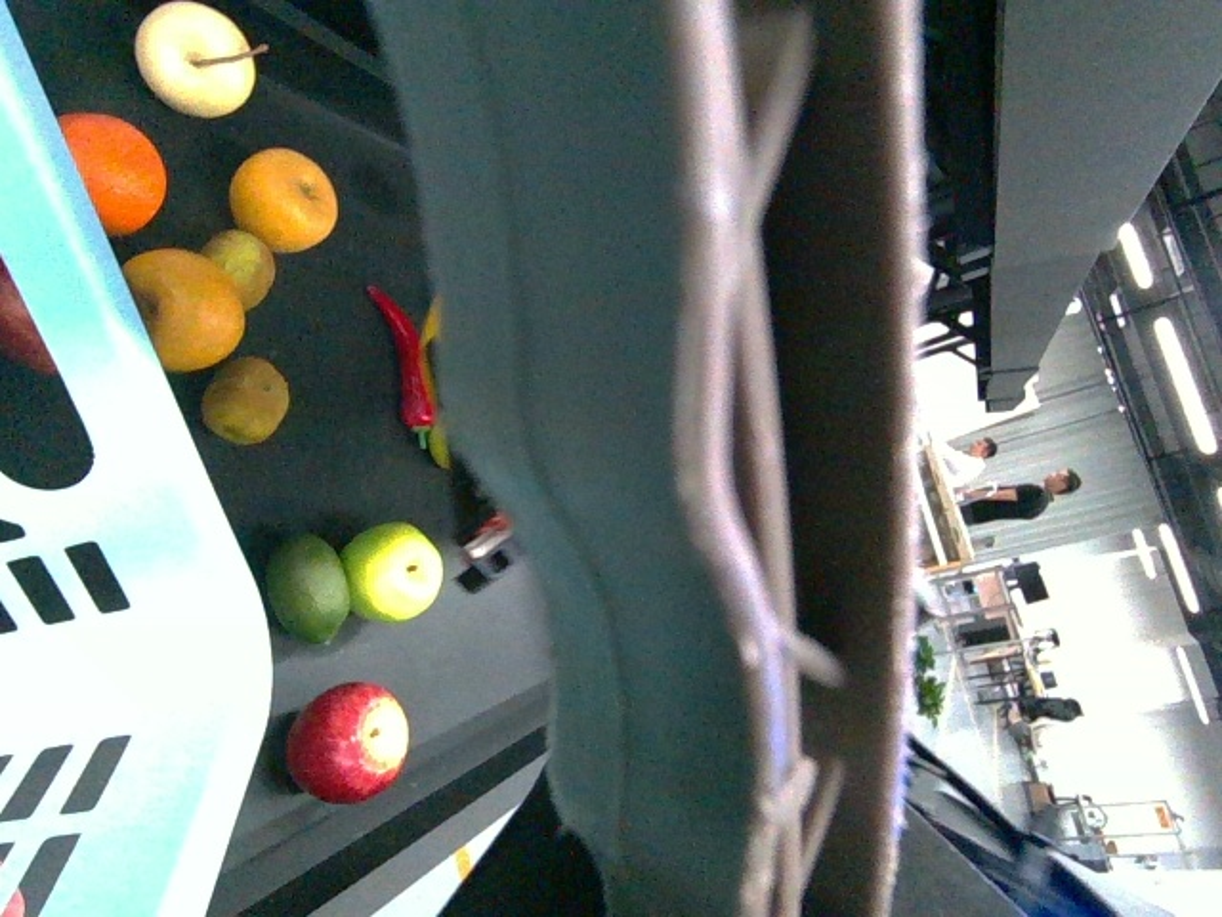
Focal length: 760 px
**With scissors working down from the picture's top, which of the green fruit at (308, 583) or the lemon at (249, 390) do they reach first?
A) the green fruit
B) the lemon**
B

**Moving the red fruit at (350, 734) away from the photo's centre by pulling: which side is the puller on, left or right?
A) left
B) right**
A

